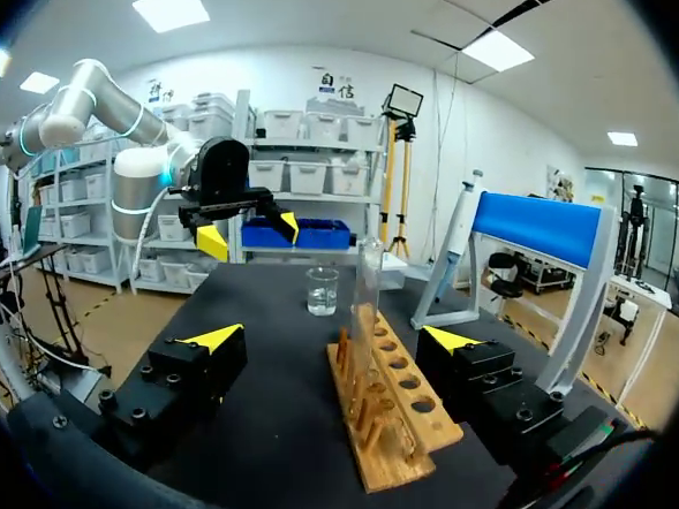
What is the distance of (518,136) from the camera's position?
8.410ft

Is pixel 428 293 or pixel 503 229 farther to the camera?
pixel 428 293

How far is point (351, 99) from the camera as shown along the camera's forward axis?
2129 millimetres

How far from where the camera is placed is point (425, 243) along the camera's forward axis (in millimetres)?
2672

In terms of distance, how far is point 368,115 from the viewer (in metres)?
2.201

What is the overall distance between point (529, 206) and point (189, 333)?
22.29 inches

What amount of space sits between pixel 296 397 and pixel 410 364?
5.88 inches

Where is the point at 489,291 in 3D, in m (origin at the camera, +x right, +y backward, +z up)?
(1.396, -1.943, -0.362)

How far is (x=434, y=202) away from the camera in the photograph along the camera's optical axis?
2.548m

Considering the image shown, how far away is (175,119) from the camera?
4.737 ft

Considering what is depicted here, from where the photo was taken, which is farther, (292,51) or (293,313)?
(292,51)

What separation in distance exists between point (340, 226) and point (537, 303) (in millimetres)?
2498

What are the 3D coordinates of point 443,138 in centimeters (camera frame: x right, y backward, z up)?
(121.2, -240.6, 132.5)

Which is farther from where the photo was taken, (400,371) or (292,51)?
(292,51)

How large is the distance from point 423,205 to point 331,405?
2.583 metres

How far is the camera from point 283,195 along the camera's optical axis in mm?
1745

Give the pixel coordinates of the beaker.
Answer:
[323,289]

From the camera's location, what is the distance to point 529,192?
9.241 ft
